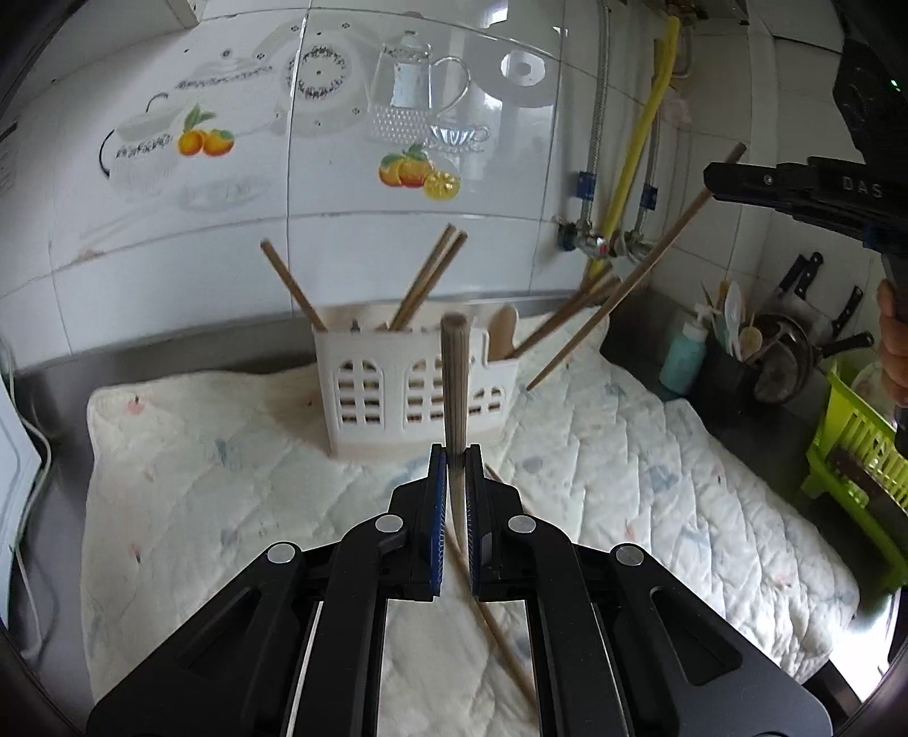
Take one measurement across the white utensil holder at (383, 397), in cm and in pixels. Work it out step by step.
Physical span ≈ 18.4 cm
Edges: (320, 388), (517, 367)
Apparent span = √((517 − 320)² + (388 − 367)²) = 198 px
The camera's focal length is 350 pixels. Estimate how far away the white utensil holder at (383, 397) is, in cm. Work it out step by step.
Distance from the camera = focal length × physical span ÷ apparent span = 350 × 18.4 ÷ 198 = 32.5 cm
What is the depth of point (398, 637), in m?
0.188
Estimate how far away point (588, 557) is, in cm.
7.0
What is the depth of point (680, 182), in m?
0.507
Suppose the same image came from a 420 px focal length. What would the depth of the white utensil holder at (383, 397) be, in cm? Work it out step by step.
Distance from the camera = focal length × physical span ÷ apparent span = 420 × 18.4 ÷ 198 = 39.0 cm
